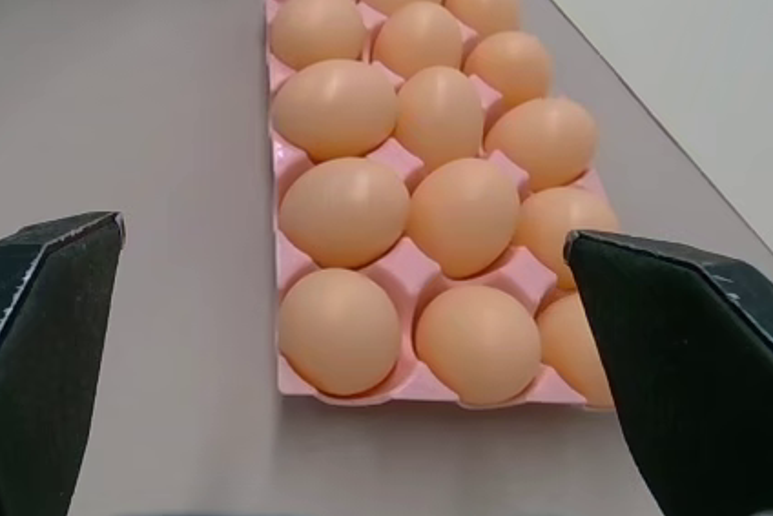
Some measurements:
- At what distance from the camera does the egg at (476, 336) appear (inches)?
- Approximately 9.2 inches
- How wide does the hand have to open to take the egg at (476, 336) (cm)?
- Approximately 4.0 centimetres
